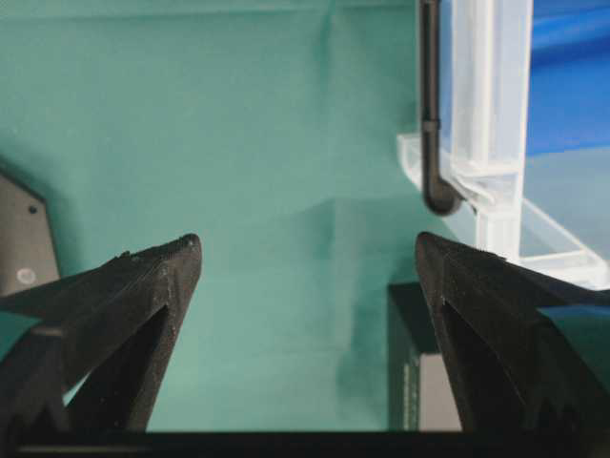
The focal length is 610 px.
The camera sees the spot at pixel column 30, row 387 at a depth of 8.9 cm.
The vector from the spot at pixel column 30, row 387 to the spot at pixel column 402, row 333 has a length of 32.9 cm.
When the spot at pixel column 331, row 372 and the spot at pixel column 402, row 333 are compared by distance to the camera, the closer is the spot at pixel column 402, row 333.
Of the spot at pixel column 232, row 313 and the spot at pixel column 51, row 95, the more distant from the viewpoint is the spot at pixel column 232, row 313.
The depth offset of the spot at pixel column 158, row 78 relative to the spot at pixel column 477, row 288 is 24.6 cm.
The real-world distance between the spot at pixel column 477, row 288 and the spot at pixel column 232, row 313 is approximately 32.6 cm.
